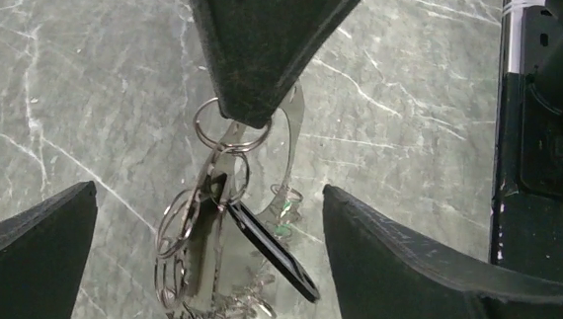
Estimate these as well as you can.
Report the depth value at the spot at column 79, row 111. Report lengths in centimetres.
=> I'd say 42 cm.
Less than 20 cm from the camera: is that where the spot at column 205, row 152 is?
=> nope
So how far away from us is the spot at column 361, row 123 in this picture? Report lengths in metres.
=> 0.40 m.
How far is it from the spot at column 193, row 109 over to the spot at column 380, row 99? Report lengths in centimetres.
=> They're about 18 cm apart.
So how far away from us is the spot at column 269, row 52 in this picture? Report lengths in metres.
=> Estimated at 0.10 m.
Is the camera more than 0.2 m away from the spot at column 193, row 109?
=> yep
